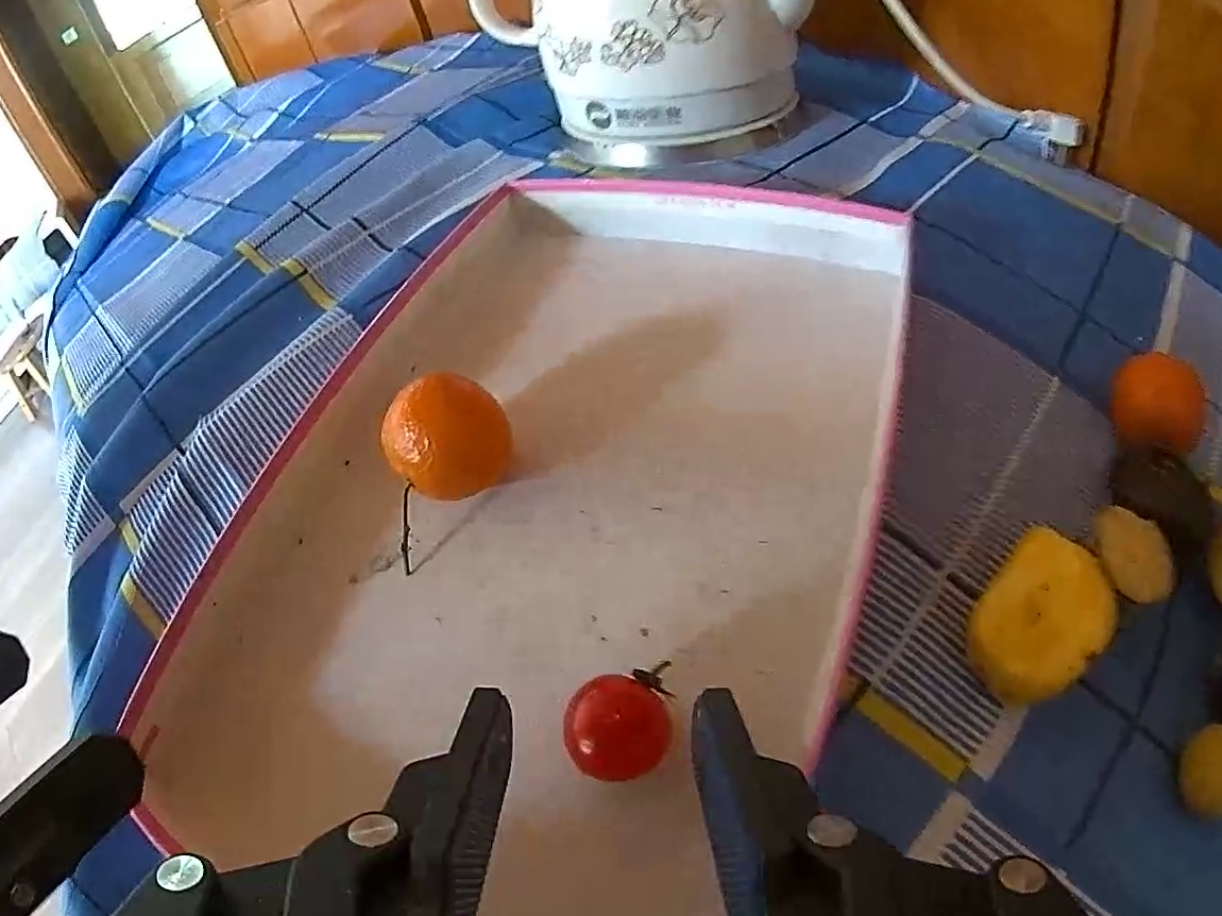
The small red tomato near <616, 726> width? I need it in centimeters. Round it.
3 centimeters
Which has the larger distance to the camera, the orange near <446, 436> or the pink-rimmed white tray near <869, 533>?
the orange
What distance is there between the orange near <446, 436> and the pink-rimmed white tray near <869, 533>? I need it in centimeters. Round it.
12 centimeters
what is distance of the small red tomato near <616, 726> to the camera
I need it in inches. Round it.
6 inches
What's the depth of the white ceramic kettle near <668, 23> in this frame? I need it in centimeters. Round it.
25 centimeters
